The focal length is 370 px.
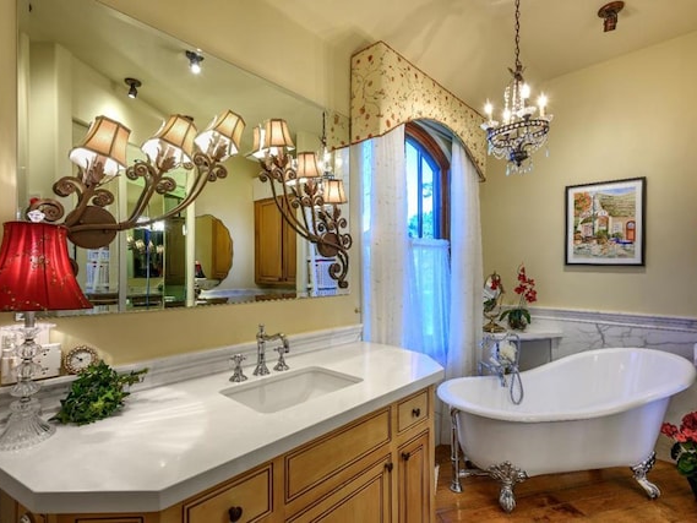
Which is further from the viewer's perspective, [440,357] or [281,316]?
[440,357]

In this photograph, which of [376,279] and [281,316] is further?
[376,279]

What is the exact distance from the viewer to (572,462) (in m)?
2.10

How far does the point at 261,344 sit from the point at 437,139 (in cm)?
234

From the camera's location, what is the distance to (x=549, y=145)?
10.8ft

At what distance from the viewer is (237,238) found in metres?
1.69

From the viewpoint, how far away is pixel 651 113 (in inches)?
112

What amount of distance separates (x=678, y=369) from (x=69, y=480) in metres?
3.07

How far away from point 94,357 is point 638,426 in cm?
275

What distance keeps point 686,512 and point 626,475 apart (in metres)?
0.37

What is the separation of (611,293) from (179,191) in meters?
3.20

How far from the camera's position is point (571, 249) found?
316 centimetres

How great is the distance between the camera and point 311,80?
200 cm

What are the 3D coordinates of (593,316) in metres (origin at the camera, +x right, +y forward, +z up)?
(1.97, 3.04, -0.44)

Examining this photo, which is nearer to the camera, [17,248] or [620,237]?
[17,248]

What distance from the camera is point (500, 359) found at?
2553mm

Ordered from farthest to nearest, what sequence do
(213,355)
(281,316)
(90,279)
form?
(281,316) → (213,355) → (90,279)

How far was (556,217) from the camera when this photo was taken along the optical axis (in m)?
3.24

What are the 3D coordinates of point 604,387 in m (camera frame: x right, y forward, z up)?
(1.78, 2.64, -0.88)

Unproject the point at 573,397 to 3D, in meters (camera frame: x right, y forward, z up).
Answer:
(1.58, 2.66, -0.96)

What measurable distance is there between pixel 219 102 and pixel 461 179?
6.60 ft

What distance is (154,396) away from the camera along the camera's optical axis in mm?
1246

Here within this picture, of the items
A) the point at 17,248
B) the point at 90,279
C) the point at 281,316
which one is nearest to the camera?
the point at 17,248
